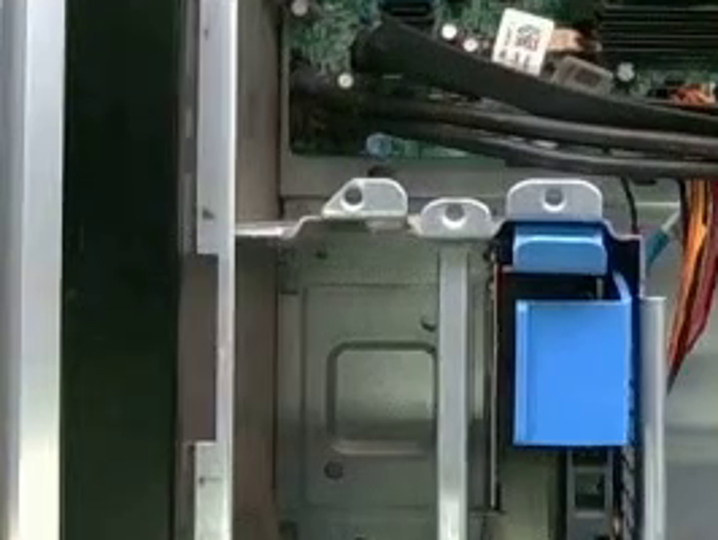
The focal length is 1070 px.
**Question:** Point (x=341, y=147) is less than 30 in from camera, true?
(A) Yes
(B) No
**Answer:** (A) Yes

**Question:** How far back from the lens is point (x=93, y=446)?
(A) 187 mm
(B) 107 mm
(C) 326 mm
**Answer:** (A) 187 mm

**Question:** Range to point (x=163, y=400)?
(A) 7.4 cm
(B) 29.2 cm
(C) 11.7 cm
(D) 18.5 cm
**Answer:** (D) 18.5 cm

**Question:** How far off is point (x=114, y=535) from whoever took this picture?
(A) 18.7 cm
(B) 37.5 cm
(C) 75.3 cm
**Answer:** (A) 18.7 cm

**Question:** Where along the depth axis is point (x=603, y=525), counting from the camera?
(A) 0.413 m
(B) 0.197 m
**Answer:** (B) 0.197 m

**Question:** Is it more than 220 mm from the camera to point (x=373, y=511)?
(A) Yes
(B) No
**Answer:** (A) Yes

